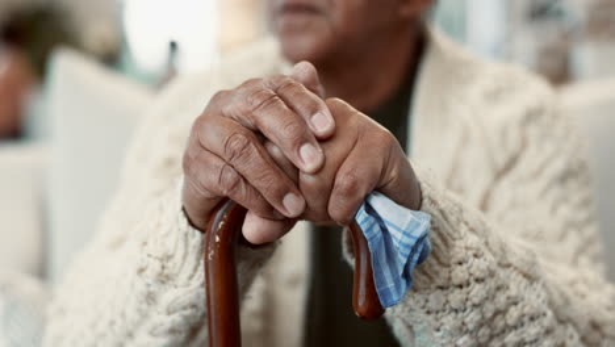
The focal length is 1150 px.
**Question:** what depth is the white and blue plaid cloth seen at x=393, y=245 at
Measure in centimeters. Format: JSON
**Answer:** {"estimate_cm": 93.5}

